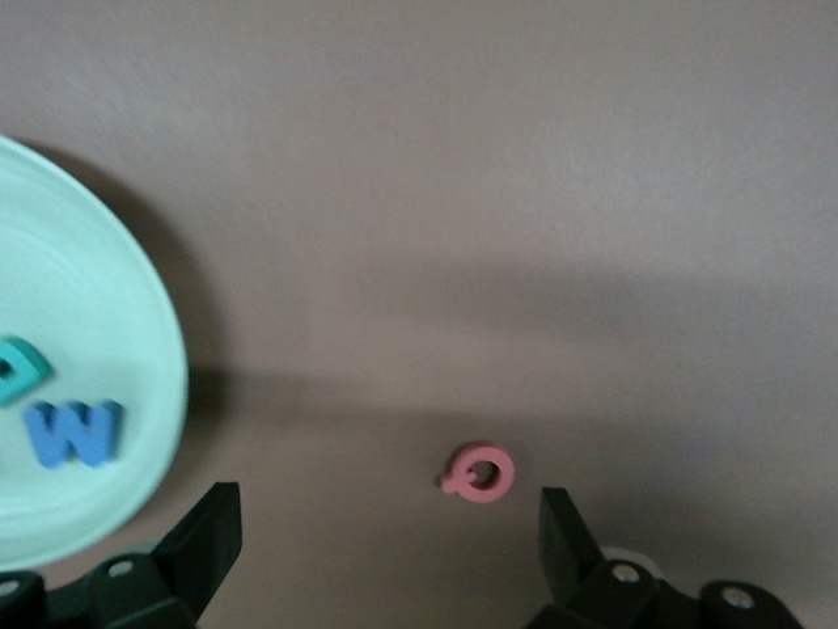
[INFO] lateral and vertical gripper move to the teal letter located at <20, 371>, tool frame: 17.1 cm left, 3.4 cm up.
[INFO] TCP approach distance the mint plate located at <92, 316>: 7.2 cm.
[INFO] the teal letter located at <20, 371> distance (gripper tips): 18.5 cm.
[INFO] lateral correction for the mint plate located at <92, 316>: Left.
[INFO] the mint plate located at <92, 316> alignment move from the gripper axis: 14.1 cm left, 5.8 cm up.
